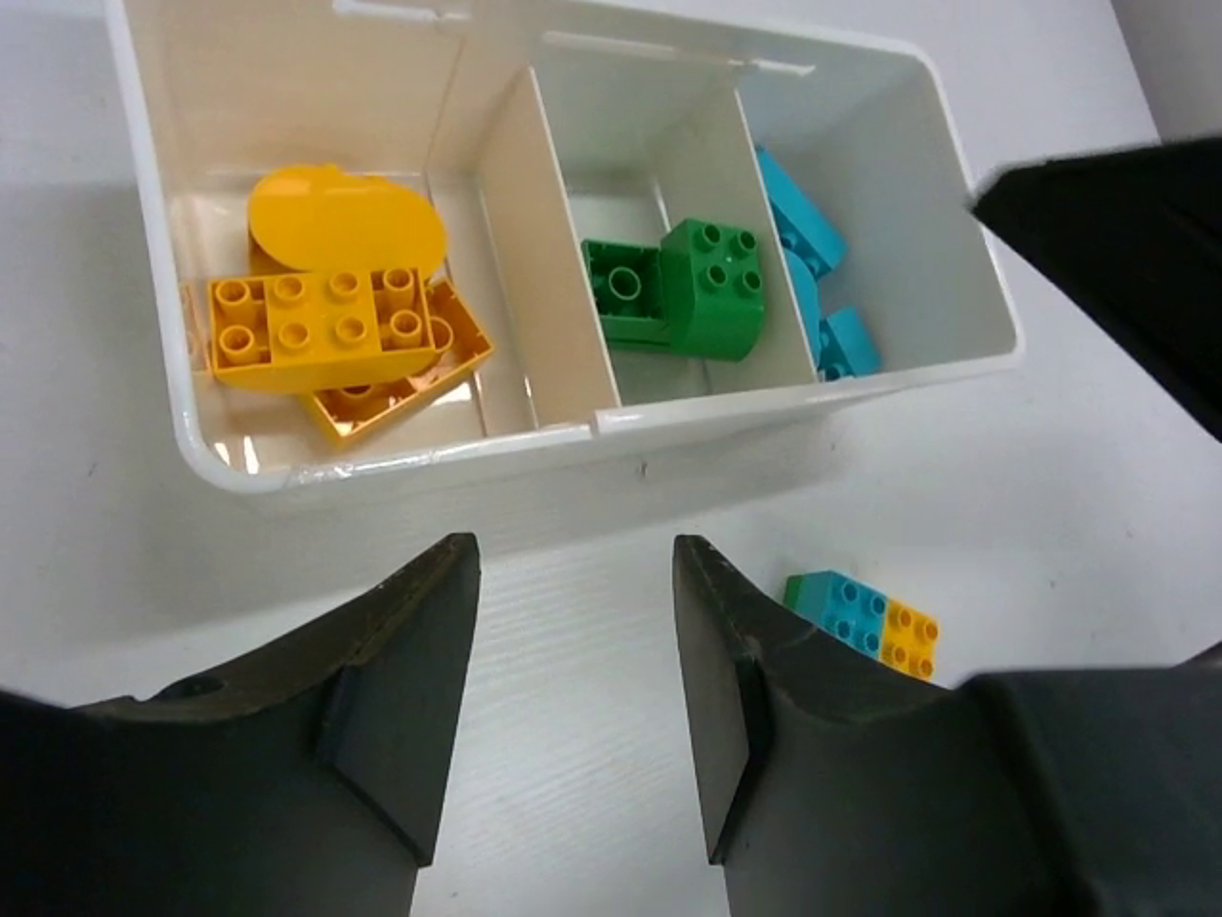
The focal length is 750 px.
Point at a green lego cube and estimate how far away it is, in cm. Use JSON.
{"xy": [711, 258], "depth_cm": 27.4}
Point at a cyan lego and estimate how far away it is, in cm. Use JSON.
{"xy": [842, 606], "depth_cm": 30.8}
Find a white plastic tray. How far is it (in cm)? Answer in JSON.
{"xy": [625, 115], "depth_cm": 29.0}
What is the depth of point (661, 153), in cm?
32.1
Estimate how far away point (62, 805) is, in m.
0.041
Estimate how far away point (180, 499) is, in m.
0.235
